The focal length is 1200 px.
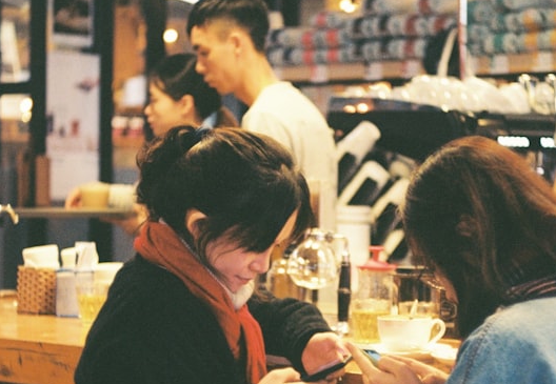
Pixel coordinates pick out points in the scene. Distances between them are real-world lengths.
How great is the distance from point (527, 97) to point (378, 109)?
70 centimetres

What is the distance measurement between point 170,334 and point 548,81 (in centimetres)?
328

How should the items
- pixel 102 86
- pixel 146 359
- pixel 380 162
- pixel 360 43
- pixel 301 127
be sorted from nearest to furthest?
pixel 146 359, pixel 301 127, pixel 380 162, pixel 360 43, pixel 102 86

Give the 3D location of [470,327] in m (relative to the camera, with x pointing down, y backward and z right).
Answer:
(0.21, -1.80, 0.29)

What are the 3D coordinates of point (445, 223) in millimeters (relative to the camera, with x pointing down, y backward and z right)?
(46, -1759, 247)

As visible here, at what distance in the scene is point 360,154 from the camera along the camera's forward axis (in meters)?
4.53

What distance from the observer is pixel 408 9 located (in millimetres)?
5581

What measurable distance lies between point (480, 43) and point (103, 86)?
244cm

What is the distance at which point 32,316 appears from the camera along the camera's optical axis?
3466 millimetres

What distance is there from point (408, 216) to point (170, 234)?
55cm

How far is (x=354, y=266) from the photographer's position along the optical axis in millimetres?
3297

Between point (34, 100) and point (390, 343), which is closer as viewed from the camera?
point (390, 343)

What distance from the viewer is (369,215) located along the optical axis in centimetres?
386

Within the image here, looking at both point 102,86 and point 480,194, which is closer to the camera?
point 480,194

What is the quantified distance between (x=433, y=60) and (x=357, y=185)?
0.89 m

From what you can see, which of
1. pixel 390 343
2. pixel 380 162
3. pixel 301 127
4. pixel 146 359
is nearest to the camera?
pixel 146 359

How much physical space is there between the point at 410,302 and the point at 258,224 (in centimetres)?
103

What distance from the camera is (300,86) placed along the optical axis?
621cm

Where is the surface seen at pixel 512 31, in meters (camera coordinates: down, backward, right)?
(-0.71, -5.32, 1.04)

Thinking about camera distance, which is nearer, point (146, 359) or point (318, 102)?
point (146, 359)

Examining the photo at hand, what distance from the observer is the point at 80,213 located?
5.10 m

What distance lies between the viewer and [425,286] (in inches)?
122

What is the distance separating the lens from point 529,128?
179 inches
